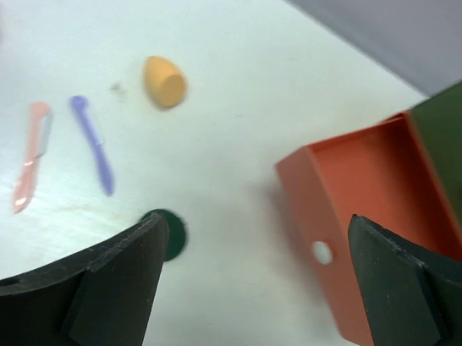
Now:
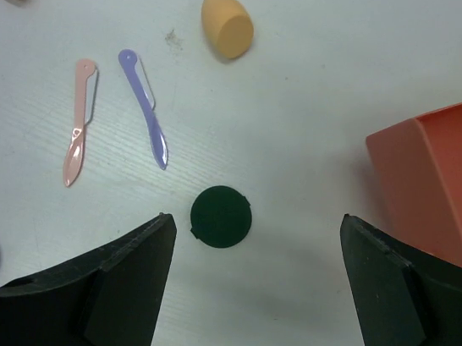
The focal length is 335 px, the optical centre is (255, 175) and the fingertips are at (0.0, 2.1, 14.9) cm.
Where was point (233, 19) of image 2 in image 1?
[171, 76]
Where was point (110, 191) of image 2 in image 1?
[58, 216]
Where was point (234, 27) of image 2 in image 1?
[172, 82]
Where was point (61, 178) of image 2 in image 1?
[9, 204]
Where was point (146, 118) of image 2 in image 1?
[95, 153]
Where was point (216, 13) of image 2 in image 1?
[157, 71]
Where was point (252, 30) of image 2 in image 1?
[185, 85]
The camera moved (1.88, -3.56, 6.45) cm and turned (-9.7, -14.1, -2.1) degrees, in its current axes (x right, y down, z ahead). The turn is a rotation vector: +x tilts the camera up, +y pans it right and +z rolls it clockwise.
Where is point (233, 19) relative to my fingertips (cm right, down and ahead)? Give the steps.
Same point in image 1: (171, 76)
Lens distortion: small
Corrected for the turn = (171, 76) rotated by (9.7, 14.1, 2.1) degrees = (257, 13)
Shift in x = 257 - 233 = 24 px
Pixels from centre = 257 - 255 = 2 px
Depth = (focal length · move right - pixels from centre · move ahead) / shift = (335 · 1.88 - 2 · 6.45) / 24 = (629.8 - 12.9) / 24 = 616.9 / 24 = 25.7 cm
Right of the camera ≈ -1.8 cm
Down from the camera ≈ -12.1 cm
Offset = (right, down, depth) - fingertips = (-1.8, -12.1, 25.7) - (0.0, 2.1, 14.9) = (-1.8, -14.2, 10.8) cm
Is that point where the fingertips would close? no
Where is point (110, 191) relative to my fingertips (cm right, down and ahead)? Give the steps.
Same point in image 1: (58, 216)
Lens distortion: small
Corrected for the turn = (58, 216) rotated by (9.7, 14.1, 2.1) degrees = (157, 152)
Shift in x = 157 - 110 = 47 px
Pixels from centre = 157 - 255 = -98 px
Depth = (focal length · move right - pixels from centre · move ahead) / shift = (335 · 1.88 - (-98) · 6.45) / 47 = (629.8 - (-632.1)) / 47 = 1261.9 / 47 = 26.8 cm
Right of the camera = (x - centre x) · depth / focal length = (110 - 255) · 26.8 / 335 = -11.6 cm
Down from the camera = (y - centre y) · depth / focal length = (191 - 175) · 26.8 / 335 = 1.3 cm
Offset = (right, down, depth) - fingertips = (-11.6, 1.3, 26.8) - (0.0, 2.1, 14.9) = (-11.6, -0.8, 11.9) cm
Is that point where the fingertips would close? no
